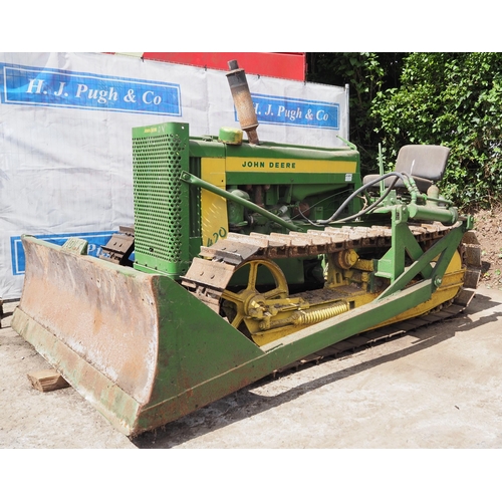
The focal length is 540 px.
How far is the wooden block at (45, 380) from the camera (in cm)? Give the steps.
Opposite edges: (27, 375), (69, 385)
Physical size ≈ 31.3 cm
Apparent size = sqrt((69 - 27)^2 + (385 - 375)^2) = 43 px
Distance from the camera = focal length * physical size / apparent size = 540 * 31.3 / 43 = 393.1 cm
